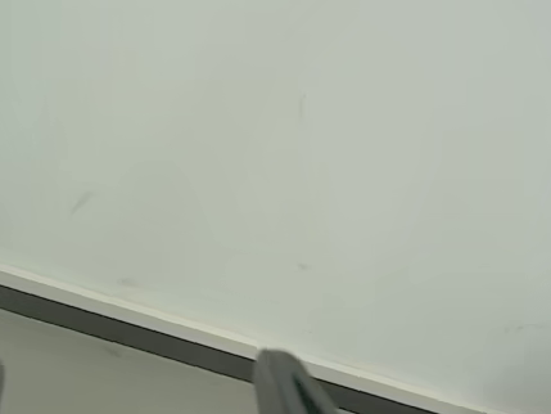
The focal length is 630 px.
From the lens, the surface at (218, 387) is about 84.1 cm away.
Relative to the camera, the surface at (249, 0) sits at a depth of 67.5 cm.
The surface at (45, 367) lies at roughly 74.6 cm from the camera.
The segment joining the surface at (218, 387) and the surface at (172, 117) has a length of 36.8 cm.
The distance between the lens and the surface at (172, 117) is 71.7 cm.
